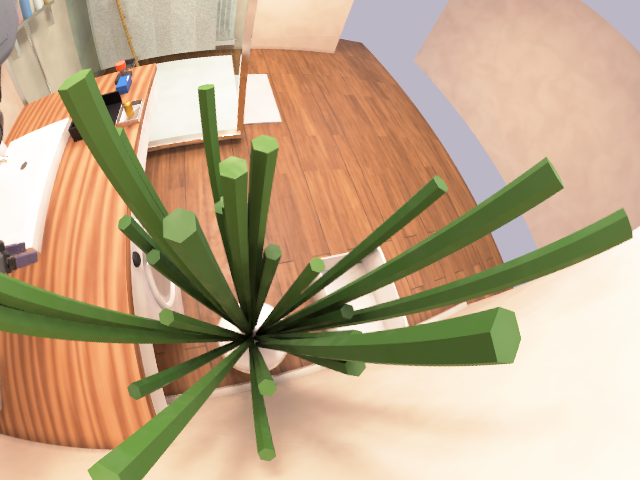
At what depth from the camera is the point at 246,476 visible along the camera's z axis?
288 mm

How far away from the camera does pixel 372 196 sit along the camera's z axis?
2.069 m

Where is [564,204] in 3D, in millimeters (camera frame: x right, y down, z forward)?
(2932, -426, 2112)

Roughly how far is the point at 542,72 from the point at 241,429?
4.123m

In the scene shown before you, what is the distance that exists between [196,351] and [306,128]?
198.5 centimetres

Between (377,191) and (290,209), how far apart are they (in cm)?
77.1

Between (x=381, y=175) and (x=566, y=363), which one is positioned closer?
(x=566, y=363)

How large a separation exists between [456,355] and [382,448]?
347mm

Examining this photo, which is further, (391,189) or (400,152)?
(400,152)

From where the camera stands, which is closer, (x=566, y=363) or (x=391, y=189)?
(x=566, y=363)

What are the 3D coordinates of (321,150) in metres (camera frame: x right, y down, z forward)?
(0.013, -0.767, 2.137)

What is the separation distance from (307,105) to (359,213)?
1289 mm

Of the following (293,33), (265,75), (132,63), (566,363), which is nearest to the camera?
(566,363)

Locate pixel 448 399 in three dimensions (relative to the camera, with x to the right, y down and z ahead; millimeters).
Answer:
(248, 308, 393)

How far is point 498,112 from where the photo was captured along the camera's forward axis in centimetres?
269.4

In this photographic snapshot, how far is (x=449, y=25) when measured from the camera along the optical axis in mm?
2824

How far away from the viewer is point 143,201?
0.654 ft

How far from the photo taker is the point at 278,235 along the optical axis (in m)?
1.710

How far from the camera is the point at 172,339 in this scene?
0.393 meters

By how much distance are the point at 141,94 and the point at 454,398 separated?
1.492 metres

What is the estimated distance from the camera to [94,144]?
0.123 metres

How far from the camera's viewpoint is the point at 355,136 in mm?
2337

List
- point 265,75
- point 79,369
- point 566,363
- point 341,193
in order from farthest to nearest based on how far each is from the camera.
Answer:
point 265,75, point 341,193, point 79,369, point 566,363
